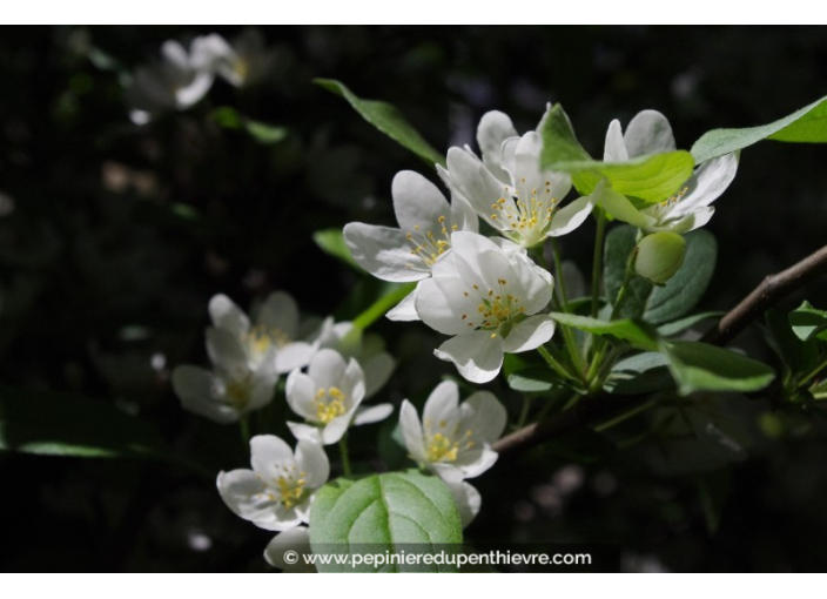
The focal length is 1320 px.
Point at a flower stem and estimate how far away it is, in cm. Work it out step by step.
Pixel: (598, 261)
Endpoints: (593, 317), (602, 209)
Apparent size = sqrt((602 - 593)^2 + (317 - 209)^2) = 108 px
Actual size: about 2.3 cm
Depth = focal length * actual size / apparent size = 1320 * 2.3 / 108 = 28.1 cm
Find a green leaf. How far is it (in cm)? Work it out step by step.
Pixel: (384, 519)
Endpoints: (310, 524), (458, 516)
Apparent size = sqrt((458 - 310)^2 + (524 - 516)^2) = 148 px
Actual size: about 3.1 cm
Depth = focal length * actual size / apparent size = 1320 * 3.1 / 148 = 27.6 cm
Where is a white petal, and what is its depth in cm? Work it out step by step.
Pixel: (384, 253)
Endpoints: (344, 228), (425, 276)
Apparent size = sqrt((425 - 344)^2 + (276 - 228)^2) = 94 px
Actual size: about 2.1 cm
Depth = focal length * actual size / apparent size = 1320 * 2.1 / 94 = 29.5 cm
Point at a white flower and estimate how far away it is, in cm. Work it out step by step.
Pixel: (513, 184)
Endpoints: (455, 147), (570, 231)
Apparent size = sqrt((570 - 455)^2 + (231 - 147)^2) = 142 px
Actual size: about 3.1 cm
Depth = focal length * actual size / apparent size = 1320 * 3.1 / 142 = 28.8 cm
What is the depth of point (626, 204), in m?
0.261
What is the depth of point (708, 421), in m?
0.343
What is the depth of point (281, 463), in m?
0.305
